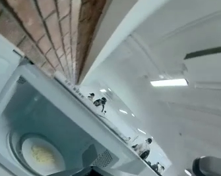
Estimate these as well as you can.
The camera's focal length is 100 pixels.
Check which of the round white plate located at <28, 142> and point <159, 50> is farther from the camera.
point <159, 50>
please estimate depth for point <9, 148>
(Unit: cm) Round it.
Roughly 13 cm from the viewpoint.
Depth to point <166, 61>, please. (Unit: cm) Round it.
245 cm from the camera.
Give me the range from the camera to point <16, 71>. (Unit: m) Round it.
Looks like 0.14 m.
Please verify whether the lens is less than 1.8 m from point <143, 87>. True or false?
false
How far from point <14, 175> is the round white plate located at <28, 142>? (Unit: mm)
Roughly 105 mm in a straight line.
